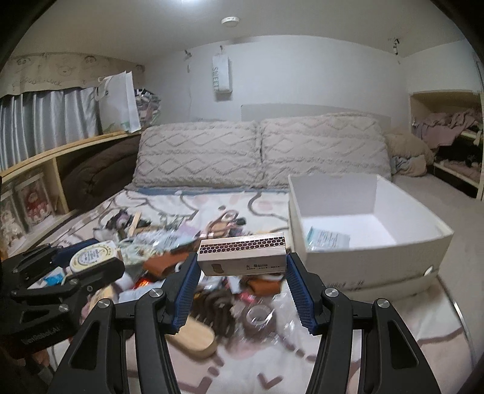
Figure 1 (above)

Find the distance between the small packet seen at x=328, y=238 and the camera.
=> about 368 millimetres
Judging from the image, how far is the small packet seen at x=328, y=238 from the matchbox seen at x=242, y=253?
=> about 321 millimetres
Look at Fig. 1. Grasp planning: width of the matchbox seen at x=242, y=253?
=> about 24 millimetres
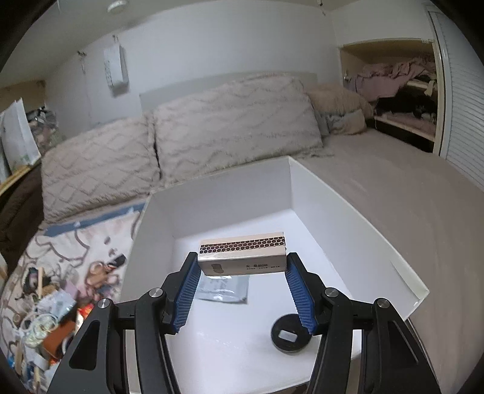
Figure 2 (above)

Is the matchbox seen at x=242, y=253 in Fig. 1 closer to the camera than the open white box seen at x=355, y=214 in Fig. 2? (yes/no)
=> yes
